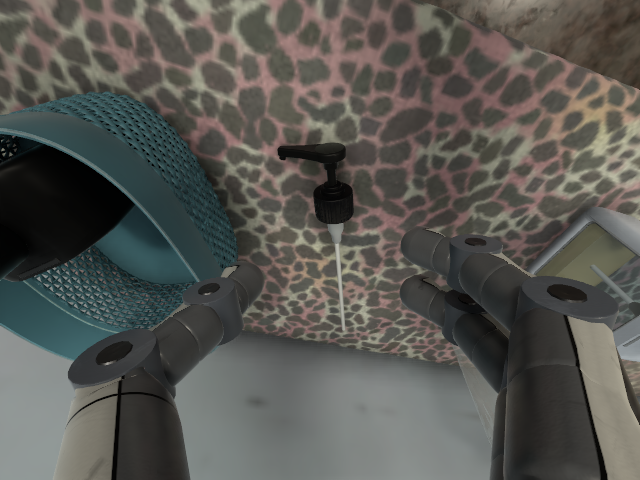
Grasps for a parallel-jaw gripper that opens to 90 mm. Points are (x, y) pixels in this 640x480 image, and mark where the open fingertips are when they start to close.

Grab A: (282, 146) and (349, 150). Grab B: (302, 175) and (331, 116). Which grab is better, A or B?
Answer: B

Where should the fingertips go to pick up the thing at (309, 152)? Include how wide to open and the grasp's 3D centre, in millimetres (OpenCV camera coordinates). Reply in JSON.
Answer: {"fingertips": [[307, 129], [313, 166]], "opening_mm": 30, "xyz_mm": [-7, -72, 227]}

